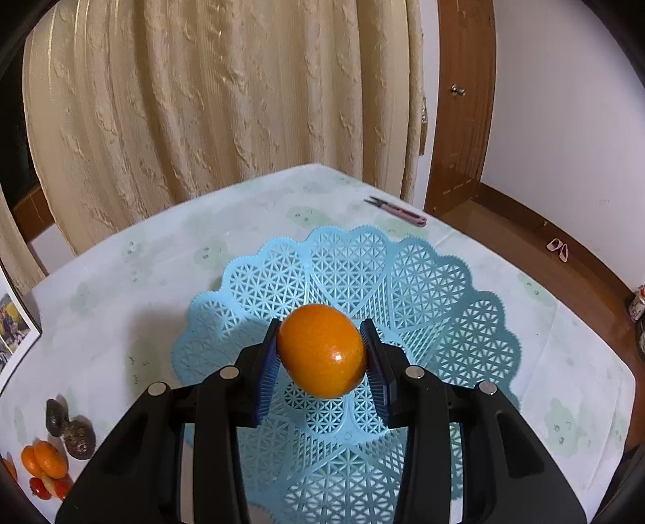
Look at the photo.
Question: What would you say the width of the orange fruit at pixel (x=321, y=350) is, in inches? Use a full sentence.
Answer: The span of the orange fruit at pixel (x=321, y=350) from edge to edge is 1.3in.

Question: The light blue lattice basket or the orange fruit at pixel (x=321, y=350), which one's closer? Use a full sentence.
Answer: Measured from the camera, the closer of the orange fruit at pixel (x=321, y=350) and the light blue lattice basket is the orange fruit.

